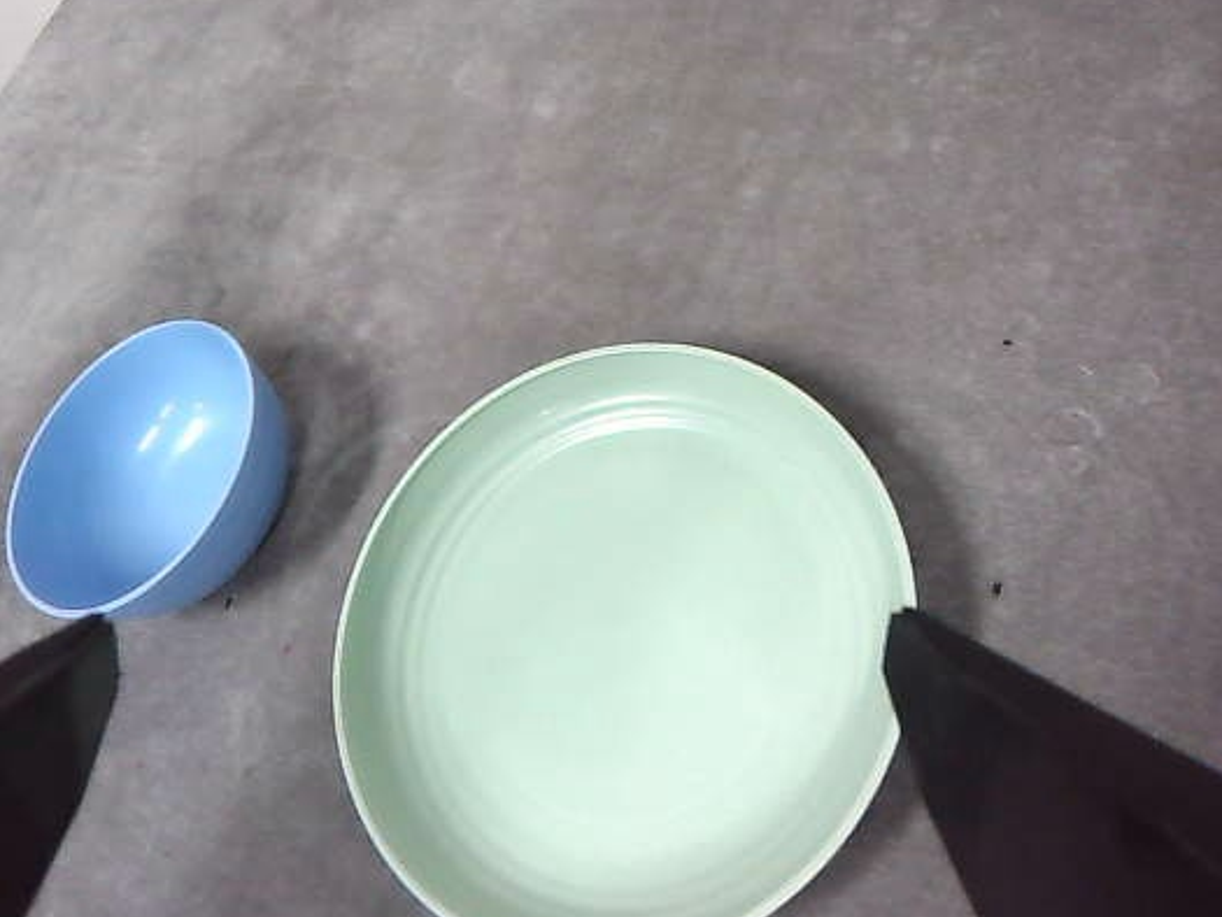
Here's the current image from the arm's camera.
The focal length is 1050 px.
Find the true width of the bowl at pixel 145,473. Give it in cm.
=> It's about 13.2 centimetres across.
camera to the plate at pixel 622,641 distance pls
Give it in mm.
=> About 352 millimetres.
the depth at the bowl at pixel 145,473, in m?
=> Around 0.504 metres.
